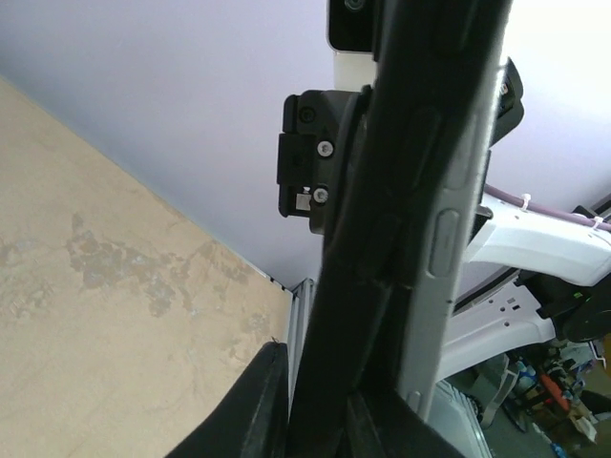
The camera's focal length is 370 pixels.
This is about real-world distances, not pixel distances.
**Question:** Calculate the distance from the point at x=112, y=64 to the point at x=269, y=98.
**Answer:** 26.2 centimetres.

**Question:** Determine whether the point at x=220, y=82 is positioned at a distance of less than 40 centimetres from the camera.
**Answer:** No.

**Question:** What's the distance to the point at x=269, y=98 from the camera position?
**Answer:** 62.5 centimetres.

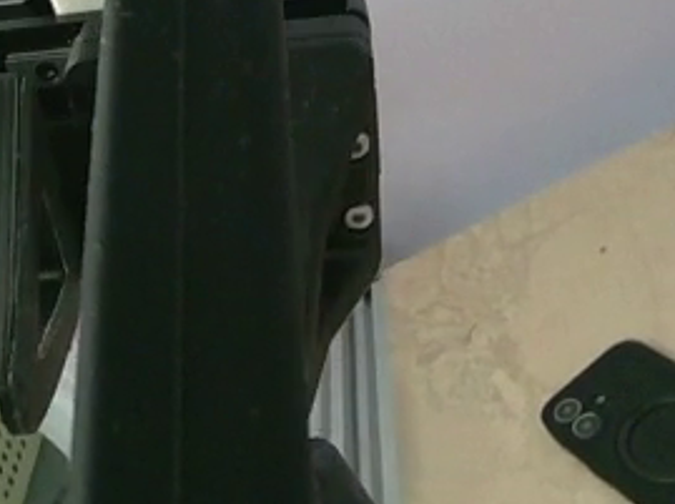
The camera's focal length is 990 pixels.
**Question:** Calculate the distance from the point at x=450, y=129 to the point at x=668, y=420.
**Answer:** 32.0 centimetres.

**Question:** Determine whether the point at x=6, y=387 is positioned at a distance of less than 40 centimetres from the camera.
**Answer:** Yes.

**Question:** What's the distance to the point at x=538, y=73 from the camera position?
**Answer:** 76.9 centimetres.

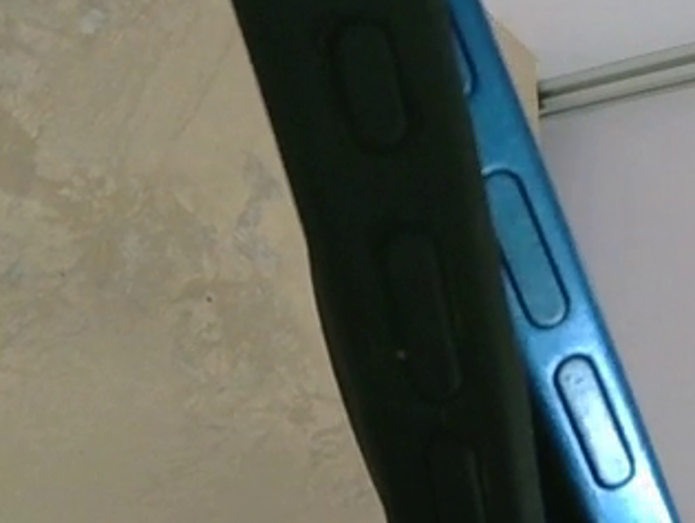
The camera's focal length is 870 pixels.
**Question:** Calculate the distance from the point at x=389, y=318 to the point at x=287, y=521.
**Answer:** 40.4 centimetres.

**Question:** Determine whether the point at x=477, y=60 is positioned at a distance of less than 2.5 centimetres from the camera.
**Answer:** No.

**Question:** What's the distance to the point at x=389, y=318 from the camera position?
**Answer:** 5.8 centimetres.

